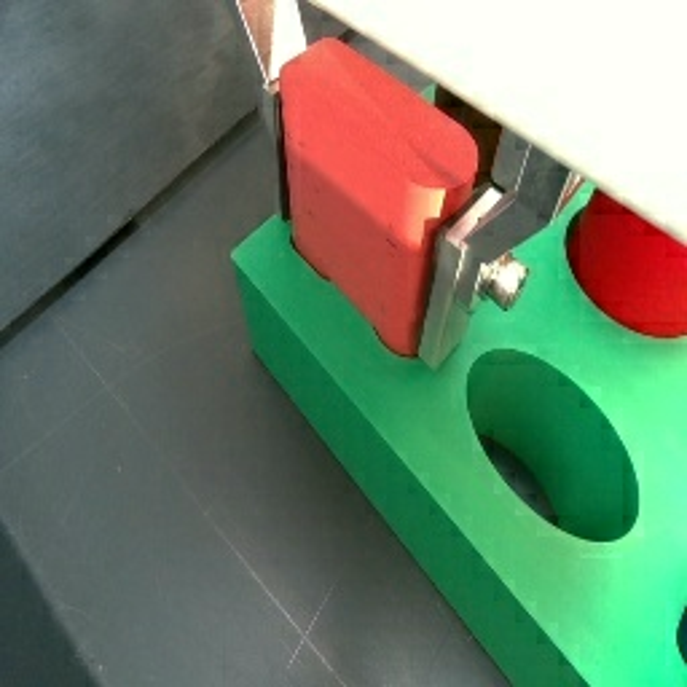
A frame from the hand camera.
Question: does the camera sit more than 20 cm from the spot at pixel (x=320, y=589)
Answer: Nope

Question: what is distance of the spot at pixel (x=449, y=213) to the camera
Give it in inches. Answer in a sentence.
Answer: The spot at pixel (x=449, y=213) appears at a camera distance of 4.3 in.

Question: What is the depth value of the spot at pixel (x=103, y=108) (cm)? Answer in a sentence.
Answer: In this image, the depth of the spot at pixel (x=103, y=108) is roughly 22.2 cm.

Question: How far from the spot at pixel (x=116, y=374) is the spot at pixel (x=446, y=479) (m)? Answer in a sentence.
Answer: From the spot at pixel (x=446, y=479) to the spot at pixel (x=116, y=374) it is 0.156 m.

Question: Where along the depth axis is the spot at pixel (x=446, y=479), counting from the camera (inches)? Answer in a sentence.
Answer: From where the picture was taken, the spot at pixel (x=446, y=479) is about 4.6 in away.

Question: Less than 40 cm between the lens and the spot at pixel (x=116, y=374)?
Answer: Yep

